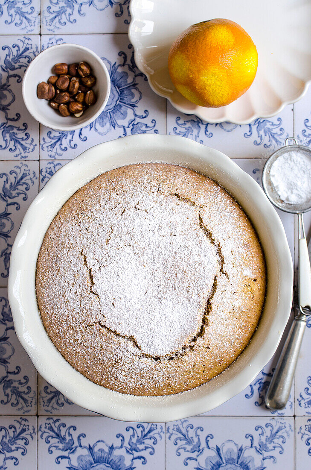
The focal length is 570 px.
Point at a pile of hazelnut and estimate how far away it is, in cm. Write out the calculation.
Position in the image: (69, 89)
Edge pixels: (41, 98), (95, 77)
Apparent size = √((95 − 41)² + (98 − 77)²) = 58 px
Real size ≈ 6.0 cm
Depth = focal length × real size / apparent size = 570 × 6.0 / 58 = 59.0 cm
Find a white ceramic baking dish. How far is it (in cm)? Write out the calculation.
Position in the image: (33, 244)
Edge pixels: (83, 406), (216, 150)
Apparent size = √((216 − 83)² + (406 − 150)²) = 288 px
Real size ≈ 26.1 cm
Depth = focal length × real size / apparent size = 570 × 26.1 / 288 = 51.7 cm
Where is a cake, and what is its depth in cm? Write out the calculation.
Position in the image: (150, 280)
Edge pixels: (116, 390), (184, 168)
Apparent size = √((184 − 116)² + (390 − 168)²) = 232 px
Real size ≈ 20.2 cm
Depth = focal length × real size / apparent size = 570 × 20.2 / 232 = 49.6 cm
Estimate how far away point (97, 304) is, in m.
0.492
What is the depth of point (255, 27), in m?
0.596
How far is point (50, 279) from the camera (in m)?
0.511
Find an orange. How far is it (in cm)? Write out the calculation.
Position in the image: (213, 62)
Edge pixels: (175, 86), (251, 38)
Apparent size = √((251 − 175)² + (86 − 38)²) = 90 px
Real size ≈ 8.4 cm
Depth = focal length × real size / apparent size = 570 × 8.4 / 90 = 53.2 cm
